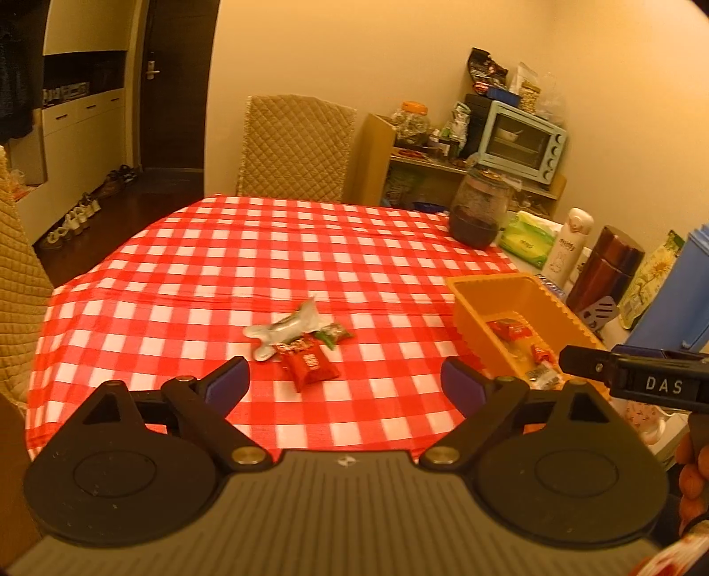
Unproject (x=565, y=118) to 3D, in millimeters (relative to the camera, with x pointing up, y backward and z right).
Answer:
(772, -1188, 1056)

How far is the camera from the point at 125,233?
1.842m

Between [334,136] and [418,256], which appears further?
[334,136]

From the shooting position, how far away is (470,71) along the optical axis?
1.254 m

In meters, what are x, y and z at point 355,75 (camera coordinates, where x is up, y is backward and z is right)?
(0.897, -1.252, 0.046)

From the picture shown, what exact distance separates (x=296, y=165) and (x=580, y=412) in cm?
128.8

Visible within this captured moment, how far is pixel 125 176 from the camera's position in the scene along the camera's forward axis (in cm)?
236.3

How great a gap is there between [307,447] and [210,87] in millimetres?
1460

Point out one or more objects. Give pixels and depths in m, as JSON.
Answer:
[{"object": "checked tablecloth", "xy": [222, 275], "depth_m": 0.479}, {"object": "red snack packet", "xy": [309, 364], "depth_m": 0.345}]

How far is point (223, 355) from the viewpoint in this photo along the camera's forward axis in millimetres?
361

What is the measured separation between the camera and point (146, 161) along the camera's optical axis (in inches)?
106.00

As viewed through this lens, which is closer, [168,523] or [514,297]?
[168,523]

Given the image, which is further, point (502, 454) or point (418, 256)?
point (418, 256)

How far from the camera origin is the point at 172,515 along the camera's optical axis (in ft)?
0.127

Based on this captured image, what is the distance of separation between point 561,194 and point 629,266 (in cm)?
102.6

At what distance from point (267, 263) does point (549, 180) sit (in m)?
1.421

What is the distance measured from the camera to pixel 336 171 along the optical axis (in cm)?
128.3

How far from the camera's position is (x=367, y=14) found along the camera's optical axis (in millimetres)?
1097
